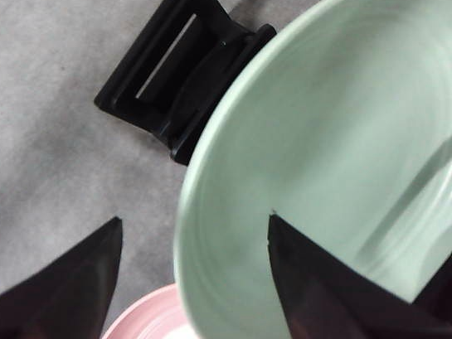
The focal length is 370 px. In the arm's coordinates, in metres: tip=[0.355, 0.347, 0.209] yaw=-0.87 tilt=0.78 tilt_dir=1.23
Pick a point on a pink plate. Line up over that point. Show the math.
Pink plate: at (156, 317)
Where the gripper would land: (246, 234)
Offset right in the image ≈ -0.100 m
Offset up in the image ≈ -0.055 m
Image right, in the arm's axes = (cos(yaw), sin(yaw)) = (cos(-0.87), sin(-0.87)) = (0.645, -0.764)
Image up, in the arm's axes = (-sin(yaw), cos(yaw)) = (0.764, 0.645)
Move = offset right · image right + offset up · image up = -0.100 · (0.645, -0.764) + (-0.055) · (0.764, 0.645) = (-0.107, 0.041) m
Goal = tip + move = (0.355, 0.347) + (-0.107, 0.041) = (0.248, 0.388) m
Length of the move = √((-0.107)² + 0.041²) = 0.115 m
Already lined up (within 0.02 m)? 0.115 ≥ 0.02, so no
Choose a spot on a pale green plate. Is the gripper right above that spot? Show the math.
Pale green plate: at (329, 133)
Where the gripper would land: (246, 234)
Offset right in the image ≈ 0.038 m
Offset up in the image ≈ 0.049 m
Image right, in the arm's axes = (cos(yaw), sin(yaw)) = (cos(-0.87), sin(-0.87)) = (0.645, -0.764)
Image up, in the arm's axes = (-sin(yaw), cos(yaw)) = (0.764, 0.645)
Move = offset right · image right + offset up · image up = 0.038 · (0.645, -0.764) + 0.049 · (0.764, 0.645) = (0.062, 0.003) m
Goal = tip + move = (0.355, 0.347) + (0.062, 0.003) = (0.417, 0.350) m
Length of the move = √(0.062² + 0.003²) = 0.062 m
Lined up (within 0.02 m)? 0.062 ≥ 0.02, so no
